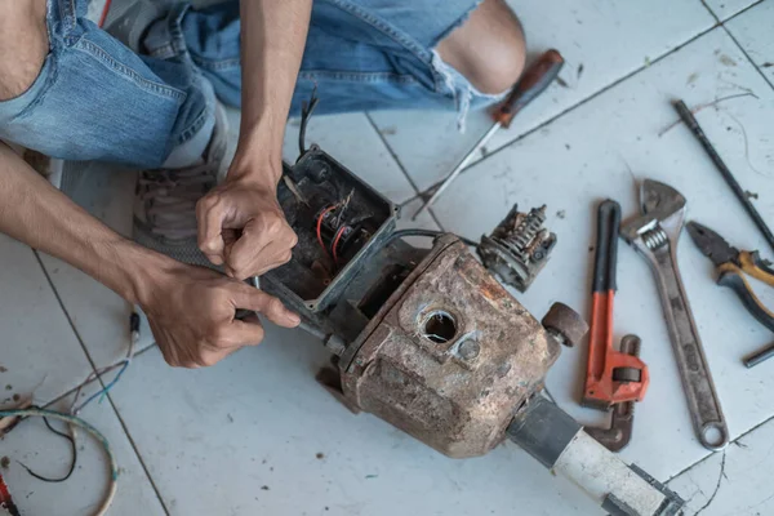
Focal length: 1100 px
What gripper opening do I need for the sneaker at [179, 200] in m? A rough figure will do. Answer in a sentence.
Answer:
The span of the sneaker at [179, 200] from edge to edge is 0.12 m.
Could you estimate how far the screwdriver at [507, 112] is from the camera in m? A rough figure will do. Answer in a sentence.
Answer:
The screwdriver at [507, 112] sits 1.12 m from the camera.
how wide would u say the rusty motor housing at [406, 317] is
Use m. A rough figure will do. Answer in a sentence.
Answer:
The width across the rusty motor housing at [406, 317] works out to 0.16 m.
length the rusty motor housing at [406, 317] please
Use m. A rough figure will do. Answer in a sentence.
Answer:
The true length of the rusty motor housing at [406, 317], not its pixel size, is 0.28 m.
